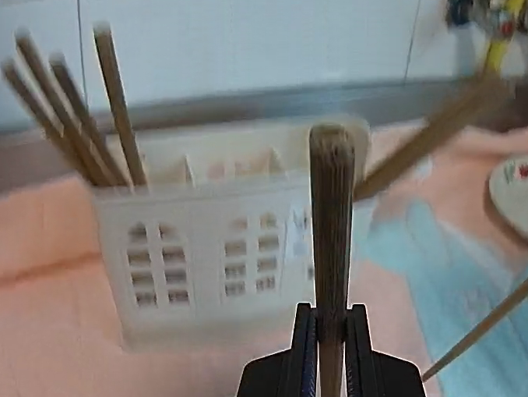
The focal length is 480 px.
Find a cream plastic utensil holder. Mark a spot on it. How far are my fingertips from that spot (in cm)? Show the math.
Where the fingertips would meet: at (330, 323), depth ~ 13.1 cm
Cream plastic utensil holder: at (208, 251), depth ~ 28.9 cm
Forward = object depth - fingertip depth = 28.9 - 13.1 = 15.8 cm
Right of the fingertips ~ -7.6 cm
Down from the fingertips ~ -0.2 cm
Distance = sqrt(forward**2 + right**2 + down**2) = sqrt(15.8**2 + (-7.6)**2 + (-0.2)**2) = 17.5 cm
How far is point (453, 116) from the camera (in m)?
0.292
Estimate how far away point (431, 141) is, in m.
0.303
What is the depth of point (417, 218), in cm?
50.4
